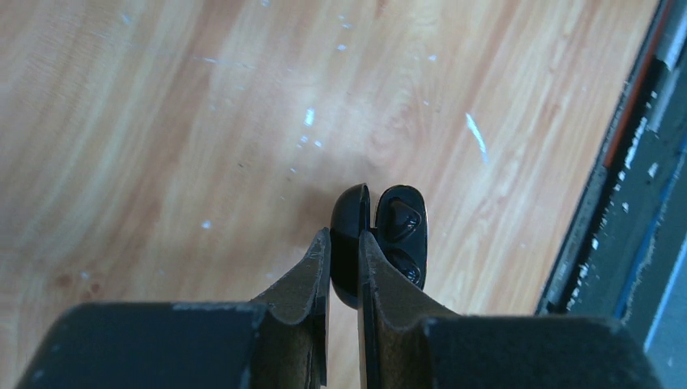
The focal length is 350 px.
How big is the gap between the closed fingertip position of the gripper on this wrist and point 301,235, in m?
0.038

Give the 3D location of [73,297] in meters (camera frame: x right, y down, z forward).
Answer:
(-0.115, 0.042, 0.144)

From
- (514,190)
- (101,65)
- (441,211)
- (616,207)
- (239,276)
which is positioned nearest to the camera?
(101,65)

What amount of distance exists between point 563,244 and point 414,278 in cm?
17.9

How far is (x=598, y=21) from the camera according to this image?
242 millimetres

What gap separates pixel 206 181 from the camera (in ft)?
0.518

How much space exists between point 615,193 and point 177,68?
0.319 m

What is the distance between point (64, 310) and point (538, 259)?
0.277m

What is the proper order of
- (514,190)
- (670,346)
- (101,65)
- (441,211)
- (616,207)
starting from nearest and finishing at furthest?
(101,65) < (441,211) < (514,190) < (616,207) < (670,346)

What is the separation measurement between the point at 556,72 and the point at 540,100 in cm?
2.3

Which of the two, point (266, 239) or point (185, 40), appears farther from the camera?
point (266, 239)

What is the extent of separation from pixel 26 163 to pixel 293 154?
0.104 metres

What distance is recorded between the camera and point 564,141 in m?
0.245

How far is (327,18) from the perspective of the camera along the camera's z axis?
16.9 cm

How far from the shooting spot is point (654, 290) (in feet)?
1.030

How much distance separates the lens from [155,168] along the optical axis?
0.149 metres

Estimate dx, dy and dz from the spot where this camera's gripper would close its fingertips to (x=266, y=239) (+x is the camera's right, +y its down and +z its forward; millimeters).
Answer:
(-39, 3, 23)

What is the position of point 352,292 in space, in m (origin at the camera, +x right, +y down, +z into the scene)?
(0.001, 0.037, 0.138)

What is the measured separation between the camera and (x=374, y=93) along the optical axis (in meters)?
0.184

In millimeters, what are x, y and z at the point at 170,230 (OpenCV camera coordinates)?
(-80, 15, 155)

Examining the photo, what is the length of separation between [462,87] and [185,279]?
18.1 cm

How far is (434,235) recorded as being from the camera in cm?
21.2

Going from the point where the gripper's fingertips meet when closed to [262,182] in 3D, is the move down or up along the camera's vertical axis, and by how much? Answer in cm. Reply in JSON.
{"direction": "up", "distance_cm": 2.5}

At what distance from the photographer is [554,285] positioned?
0.876 feet

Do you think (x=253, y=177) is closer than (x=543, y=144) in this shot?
Yes

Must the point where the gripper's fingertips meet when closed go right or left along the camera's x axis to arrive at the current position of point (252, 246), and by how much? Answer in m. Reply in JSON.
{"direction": "left", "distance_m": 0.046}

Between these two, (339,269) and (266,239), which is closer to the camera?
(339,269)
